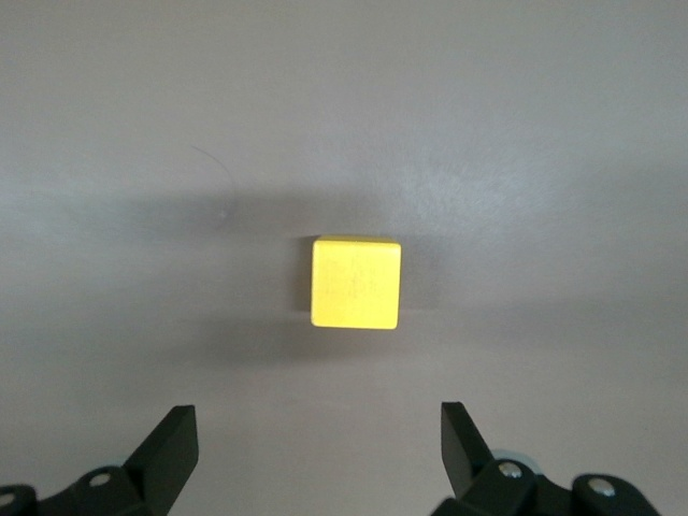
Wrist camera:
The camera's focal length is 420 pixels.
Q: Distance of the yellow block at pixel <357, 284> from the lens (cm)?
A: Approximately 23.0 centimetres.
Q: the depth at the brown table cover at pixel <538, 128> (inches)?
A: Roughly 10.7 inches.
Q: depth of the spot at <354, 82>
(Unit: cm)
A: Close to 27.0 centimetres.
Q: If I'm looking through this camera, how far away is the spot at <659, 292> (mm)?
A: It's roughly 282 millimetres from the lens.
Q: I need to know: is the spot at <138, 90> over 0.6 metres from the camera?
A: No
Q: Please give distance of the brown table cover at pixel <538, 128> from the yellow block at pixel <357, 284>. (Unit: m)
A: Around 0.161 metres.
